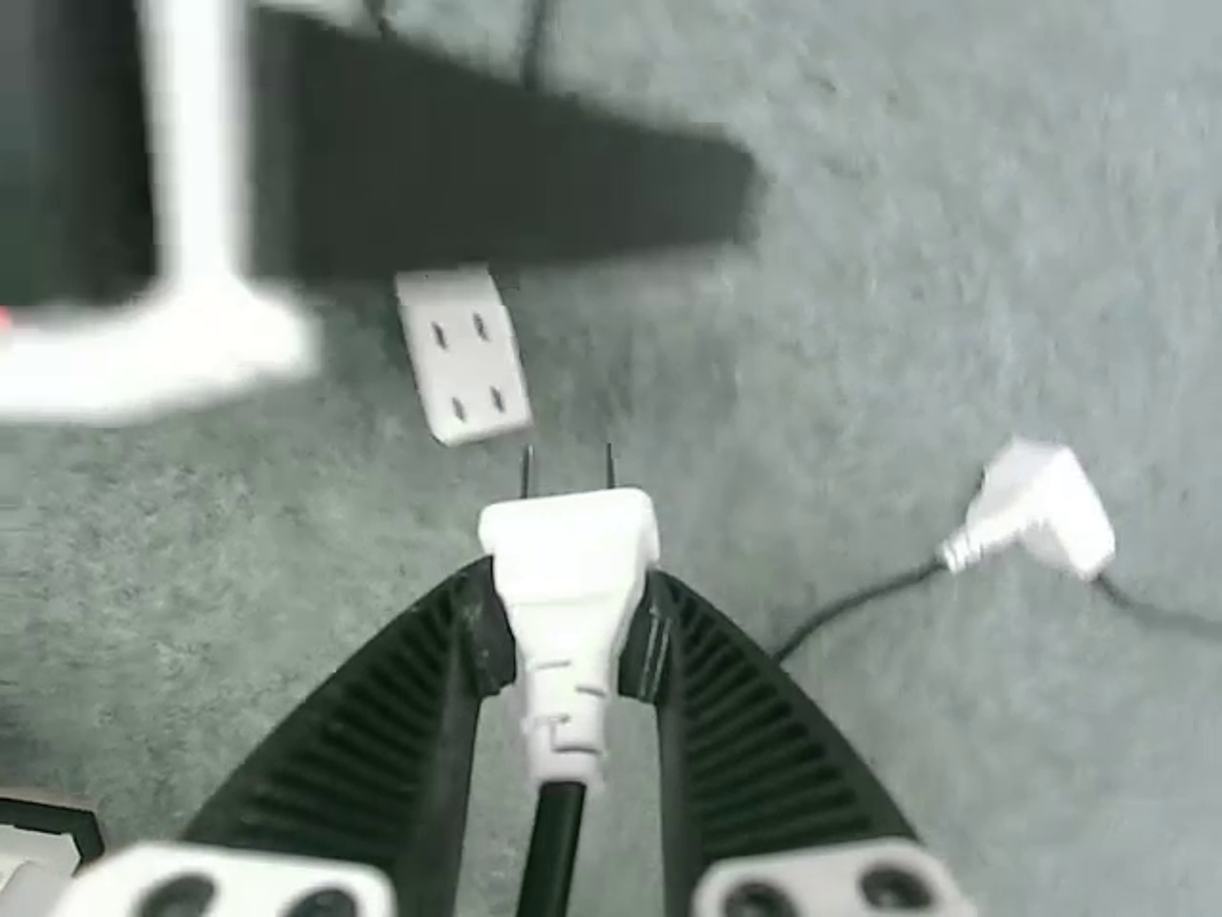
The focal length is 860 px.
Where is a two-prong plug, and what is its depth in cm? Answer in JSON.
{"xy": [568, 545], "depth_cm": 12.8}
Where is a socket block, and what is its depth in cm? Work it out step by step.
Location: (459, 356)
Opposite edges: (413, 363), (513, 338)
Span in pixels = √((513 - 413)² + (363 - 338)²) = 103 px
Actual span ≈ 3.0 cm
Depth = focal length · actual span / span in pixels = 860 · 3.0 / 103 = 25.0 cm
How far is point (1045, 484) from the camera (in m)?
0.306
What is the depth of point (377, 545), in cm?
27.2
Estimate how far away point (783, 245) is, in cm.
29.5
